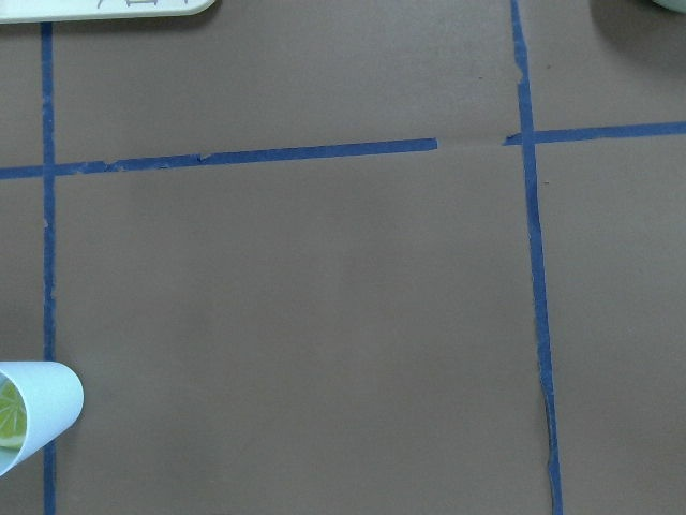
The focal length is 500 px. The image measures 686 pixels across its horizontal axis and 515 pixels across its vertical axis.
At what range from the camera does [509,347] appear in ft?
1.26

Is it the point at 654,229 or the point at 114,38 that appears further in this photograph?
the point at 114,38

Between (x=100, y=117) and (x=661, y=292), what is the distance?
18.64 inches

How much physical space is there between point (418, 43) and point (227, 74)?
0.523ft

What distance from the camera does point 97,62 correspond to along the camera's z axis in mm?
418

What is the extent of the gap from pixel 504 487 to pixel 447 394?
81 mm

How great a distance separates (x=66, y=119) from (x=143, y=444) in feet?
0.90

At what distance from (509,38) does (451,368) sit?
0.27m

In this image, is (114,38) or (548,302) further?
(114,38)

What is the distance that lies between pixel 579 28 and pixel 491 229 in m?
0.18

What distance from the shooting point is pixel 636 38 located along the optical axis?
0.40 meters

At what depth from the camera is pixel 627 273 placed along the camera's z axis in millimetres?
385

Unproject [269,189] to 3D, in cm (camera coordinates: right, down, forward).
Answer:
(-6.1, -5.4, 40.3)

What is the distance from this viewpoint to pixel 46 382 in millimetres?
352

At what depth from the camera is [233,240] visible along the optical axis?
40.2cm

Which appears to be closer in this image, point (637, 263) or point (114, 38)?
point (637, 263)

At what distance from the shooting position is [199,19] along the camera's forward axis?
41.7cm

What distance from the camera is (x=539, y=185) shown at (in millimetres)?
393

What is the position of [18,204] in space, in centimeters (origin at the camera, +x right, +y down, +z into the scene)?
(-27.1, -4.3, 41.2)

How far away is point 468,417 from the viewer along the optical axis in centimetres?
38.2

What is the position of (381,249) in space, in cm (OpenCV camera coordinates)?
(2.9, -0.5, 39.6)
